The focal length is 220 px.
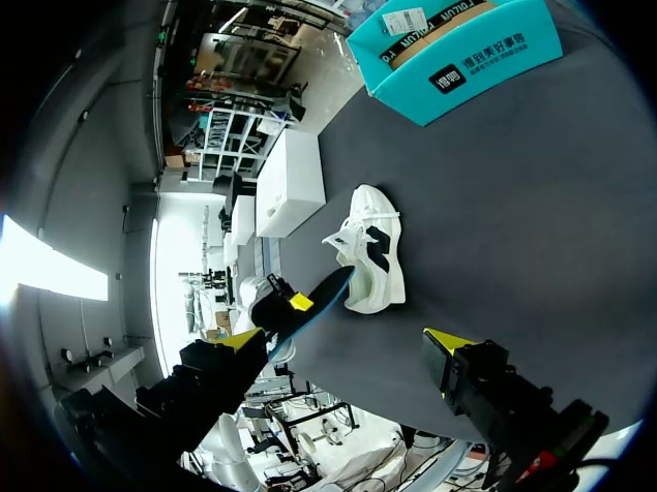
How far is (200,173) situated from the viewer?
4.070 meters

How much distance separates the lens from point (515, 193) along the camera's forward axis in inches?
9.35

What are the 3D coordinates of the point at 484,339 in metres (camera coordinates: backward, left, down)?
(-0.272, -0.262, 0.158)

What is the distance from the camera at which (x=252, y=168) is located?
4568 mm

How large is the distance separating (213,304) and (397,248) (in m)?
4.453

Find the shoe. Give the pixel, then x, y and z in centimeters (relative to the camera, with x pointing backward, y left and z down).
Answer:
(372, 248), at (-42.2, -8.8, 0.5)

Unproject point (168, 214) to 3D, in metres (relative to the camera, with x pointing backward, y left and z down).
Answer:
(-3.933, 3.669, -0.743)

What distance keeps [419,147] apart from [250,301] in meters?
0.544

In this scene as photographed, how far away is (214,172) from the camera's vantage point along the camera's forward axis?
4.473 metres

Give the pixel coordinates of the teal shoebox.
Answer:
(464, 52)

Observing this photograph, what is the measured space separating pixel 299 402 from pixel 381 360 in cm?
307.2

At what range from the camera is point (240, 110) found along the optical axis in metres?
2.742

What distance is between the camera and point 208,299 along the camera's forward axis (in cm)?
387.7

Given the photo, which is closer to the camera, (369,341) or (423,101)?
(423,101)

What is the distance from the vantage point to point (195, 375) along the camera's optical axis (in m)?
0.056

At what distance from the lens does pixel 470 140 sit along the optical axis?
30.0 centimetres

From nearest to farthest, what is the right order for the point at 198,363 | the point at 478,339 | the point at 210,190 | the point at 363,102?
the point at 198,363 → the point at 478,339 → the point at 363,102 → the point at 210,190

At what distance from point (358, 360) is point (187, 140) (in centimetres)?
416.9
